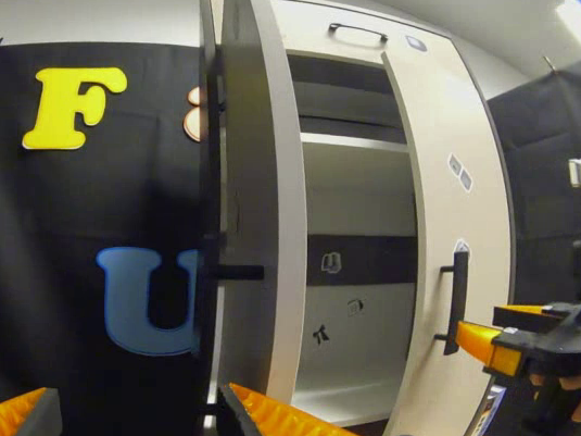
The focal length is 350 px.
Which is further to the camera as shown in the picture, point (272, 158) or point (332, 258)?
point (332, 258)

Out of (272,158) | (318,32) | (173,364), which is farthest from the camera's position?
(173,364)

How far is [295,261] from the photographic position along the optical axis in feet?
0.563

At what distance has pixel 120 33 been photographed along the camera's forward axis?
106.9cm

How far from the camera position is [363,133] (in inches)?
32.85

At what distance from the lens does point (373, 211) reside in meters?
0.802

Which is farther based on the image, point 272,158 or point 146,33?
point 146,33

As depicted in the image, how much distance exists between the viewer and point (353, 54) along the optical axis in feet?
1.794

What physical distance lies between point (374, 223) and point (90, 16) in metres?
1.383

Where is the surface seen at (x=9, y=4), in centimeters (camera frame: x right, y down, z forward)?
(-116.4, -124.3, 96.5)

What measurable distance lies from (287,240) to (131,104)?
0.912 m

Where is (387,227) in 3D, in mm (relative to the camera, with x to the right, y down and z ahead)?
(234, 23, 806)

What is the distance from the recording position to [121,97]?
869 millimetres

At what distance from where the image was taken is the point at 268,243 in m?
0.191

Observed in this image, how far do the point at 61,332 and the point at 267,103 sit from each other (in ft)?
2.773

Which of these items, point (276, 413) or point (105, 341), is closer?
point (276, 413)

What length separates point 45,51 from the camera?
0.784 m

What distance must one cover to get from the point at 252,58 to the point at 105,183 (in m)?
0.736

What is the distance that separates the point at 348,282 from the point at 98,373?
68.0cm

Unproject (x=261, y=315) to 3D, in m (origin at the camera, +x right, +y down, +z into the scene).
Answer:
(-0.014, 0.064, 0.198)

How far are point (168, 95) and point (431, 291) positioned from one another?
0.885 m

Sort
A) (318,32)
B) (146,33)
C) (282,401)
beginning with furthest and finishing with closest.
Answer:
(146,33)
(318,32)
(282,401)

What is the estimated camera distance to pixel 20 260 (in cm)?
65.0
